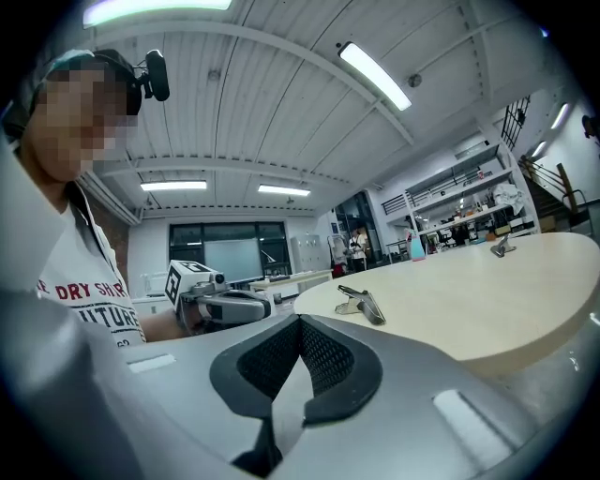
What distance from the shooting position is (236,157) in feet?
6.743

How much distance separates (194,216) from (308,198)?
10.265 ft

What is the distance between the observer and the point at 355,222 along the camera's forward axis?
5341mm

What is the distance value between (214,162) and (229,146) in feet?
1.212

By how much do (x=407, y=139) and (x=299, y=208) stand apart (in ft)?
11.230

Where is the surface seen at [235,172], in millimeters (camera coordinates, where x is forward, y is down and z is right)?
(2158, -1150, -1111)

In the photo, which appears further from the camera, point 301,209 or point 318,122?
point 301,209

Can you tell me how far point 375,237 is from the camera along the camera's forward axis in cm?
581.4

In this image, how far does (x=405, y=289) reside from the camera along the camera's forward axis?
278 millimetres

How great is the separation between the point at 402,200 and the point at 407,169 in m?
1.333

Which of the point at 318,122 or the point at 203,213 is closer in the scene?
the point at 318,122

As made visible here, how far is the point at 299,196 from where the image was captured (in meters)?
3.732

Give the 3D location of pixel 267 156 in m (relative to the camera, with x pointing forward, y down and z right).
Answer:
(2.181, -1.422, -0.569)

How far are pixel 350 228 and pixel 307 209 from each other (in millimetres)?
1764

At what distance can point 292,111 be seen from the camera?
4.783ft

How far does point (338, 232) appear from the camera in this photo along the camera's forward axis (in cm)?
490.6

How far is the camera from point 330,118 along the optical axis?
1632 millimetres

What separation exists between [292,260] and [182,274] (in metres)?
4.204

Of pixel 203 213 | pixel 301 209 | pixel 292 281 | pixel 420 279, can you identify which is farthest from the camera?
pixel 301 209

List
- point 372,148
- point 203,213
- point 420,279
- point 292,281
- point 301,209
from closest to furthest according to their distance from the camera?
1. point 420,279
2. point 292,281
3. point 372,148
4. point 203,213
5. point 301,209

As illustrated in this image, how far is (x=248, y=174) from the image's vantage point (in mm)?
2536

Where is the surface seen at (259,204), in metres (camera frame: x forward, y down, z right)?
(3.806, -0.966, -1.166)

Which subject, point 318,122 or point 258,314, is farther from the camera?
point 318,122
